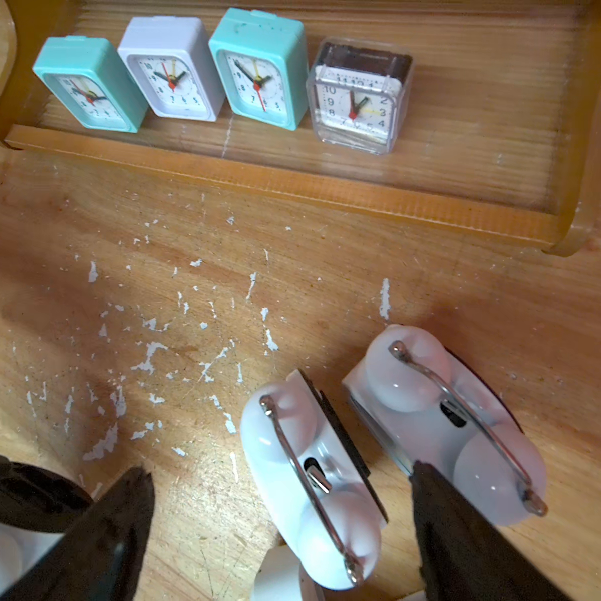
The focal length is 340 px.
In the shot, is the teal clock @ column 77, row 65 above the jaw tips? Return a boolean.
True

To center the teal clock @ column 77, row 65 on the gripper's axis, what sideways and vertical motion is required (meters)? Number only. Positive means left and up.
[+0.152, +0.117]

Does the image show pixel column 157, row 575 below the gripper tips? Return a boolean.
True

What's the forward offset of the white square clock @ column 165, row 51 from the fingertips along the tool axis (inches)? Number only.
8.5

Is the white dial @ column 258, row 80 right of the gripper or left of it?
left

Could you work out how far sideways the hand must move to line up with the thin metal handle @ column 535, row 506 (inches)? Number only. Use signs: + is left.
-3.6

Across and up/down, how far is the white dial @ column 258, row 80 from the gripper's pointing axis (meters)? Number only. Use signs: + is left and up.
[+0.017, +0.107]

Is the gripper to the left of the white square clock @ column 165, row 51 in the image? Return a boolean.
False

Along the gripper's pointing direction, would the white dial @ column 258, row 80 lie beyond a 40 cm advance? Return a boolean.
False

